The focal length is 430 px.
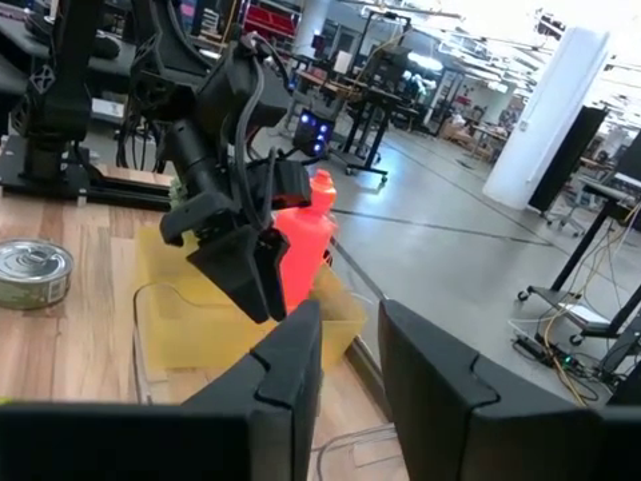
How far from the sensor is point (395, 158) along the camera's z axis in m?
6.243

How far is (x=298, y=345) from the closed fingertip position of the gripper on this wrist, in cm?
3.3

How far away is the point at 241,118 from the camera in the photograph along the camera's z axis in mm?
358

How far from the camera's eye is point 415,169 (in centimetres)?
612.1

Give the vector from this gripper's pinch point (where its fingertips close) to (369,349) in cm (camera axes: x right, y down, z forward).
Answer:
(5.3, 11.7, 43.7)

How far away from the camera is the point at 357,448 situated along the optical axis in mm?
430

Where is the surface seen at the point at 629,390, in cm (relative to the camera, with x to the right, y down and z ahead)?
(166.5, 81.0, 236.5)

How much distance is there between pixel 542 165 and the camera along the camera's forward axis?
567.1 centimetres

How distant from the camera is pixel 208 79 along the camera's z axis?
0.383 m

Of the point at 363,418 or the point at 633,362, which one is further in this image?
the point at 633,362

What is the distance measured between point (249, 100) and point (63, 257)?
0.289m

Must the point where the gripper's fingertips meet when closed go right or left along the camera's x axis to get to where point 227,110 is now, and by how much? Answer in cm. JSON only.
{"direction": "left", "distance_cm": 8.6}

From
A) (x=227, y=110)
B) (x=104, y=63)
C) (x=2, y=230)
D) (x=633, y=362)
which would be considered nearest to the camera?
(x=227, y=110)

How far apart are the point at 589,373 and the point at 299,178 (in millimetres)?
2988

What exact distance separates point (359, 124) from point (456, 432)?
532.1 cm

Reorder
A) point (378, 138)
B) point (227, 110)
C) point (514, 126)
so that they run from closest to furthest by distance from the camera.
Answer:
point (227, 110) < point (378, 138) < point (514, 126)

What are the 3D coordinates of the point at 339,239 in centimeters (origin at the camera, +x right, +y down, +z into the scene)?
(14.2, -0.5, 326.0)

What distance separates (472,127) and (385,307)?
6.729 metres

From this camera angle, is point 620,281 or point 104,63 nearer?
point 104,63

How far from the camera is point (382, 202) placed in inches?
177.00

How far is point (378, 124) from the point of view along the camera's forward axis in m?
5.606

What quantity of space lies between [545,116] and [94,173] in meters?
5.902

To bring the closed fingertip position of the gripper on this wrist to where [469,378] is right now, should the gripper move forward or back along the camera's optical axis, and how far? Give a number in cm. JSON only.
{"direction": "back", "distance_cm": 4.3}

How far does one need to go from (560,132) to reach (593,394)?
3977 mm

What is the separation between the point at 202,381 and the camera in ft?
1.421

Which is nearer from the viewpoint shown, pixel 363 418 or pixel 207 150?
pixel 207 150

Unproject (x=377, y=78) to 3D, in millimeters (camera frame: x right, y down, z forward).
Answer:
(624, -1793, 4830)
